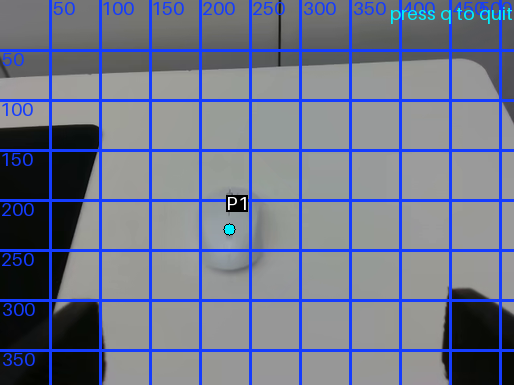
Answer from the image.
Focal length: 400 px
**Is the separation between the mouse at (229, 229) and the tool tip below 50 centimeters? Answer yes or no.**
yes

